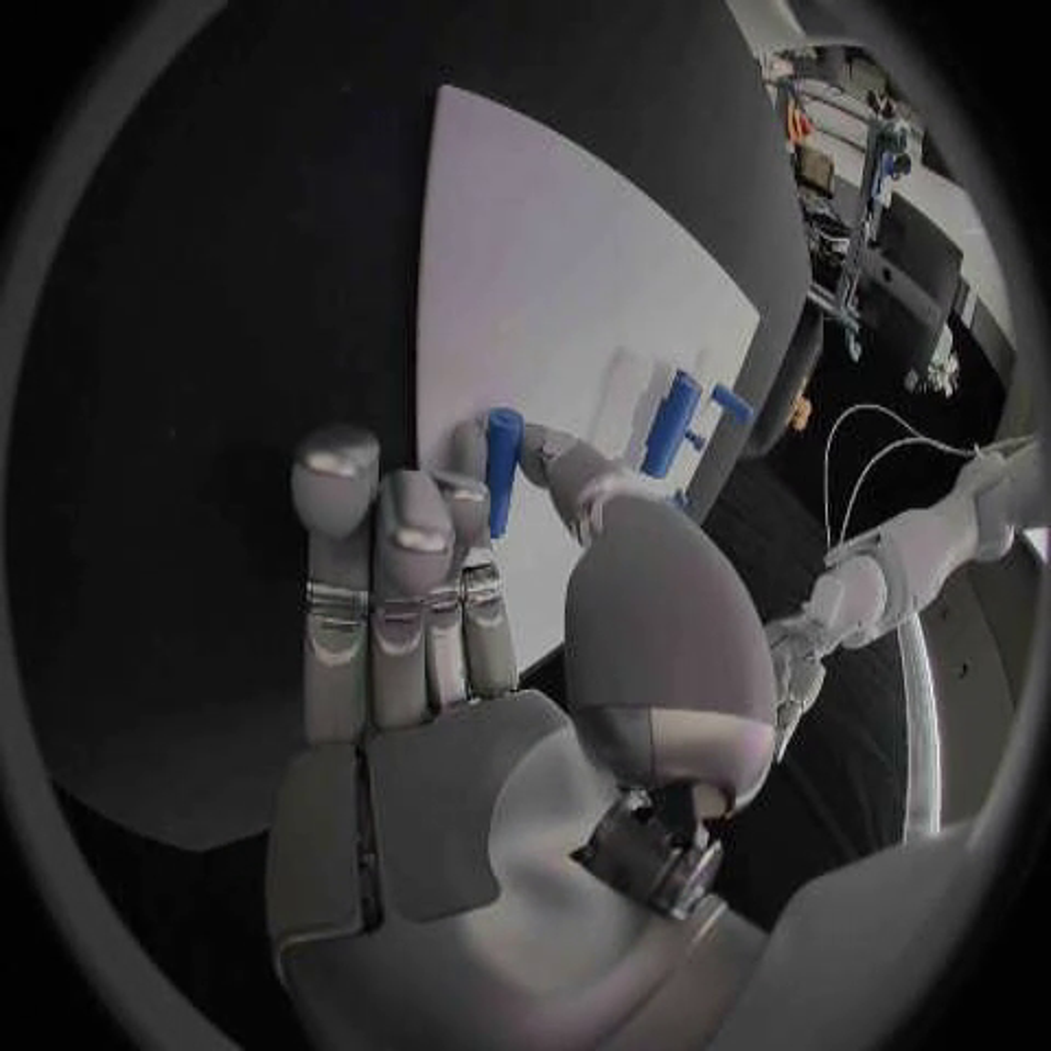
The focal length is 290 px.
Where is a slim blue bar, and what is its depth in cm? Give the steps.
Location: (677, 410)
Edge pixels: (649, 473), (690, 378)
Size in the image = sqrt((690 - 649)^2 + (473 - 378)^2) = 103 px
Physical size ≈ 5.9 cm
Depth = focal length * physical size / size in the image = 290 * 5.9 / 103 = 16.6 cm
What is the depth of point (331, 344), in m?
0.08
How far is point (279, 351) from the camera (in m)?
0.07
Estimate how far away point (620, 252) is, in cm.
11.4
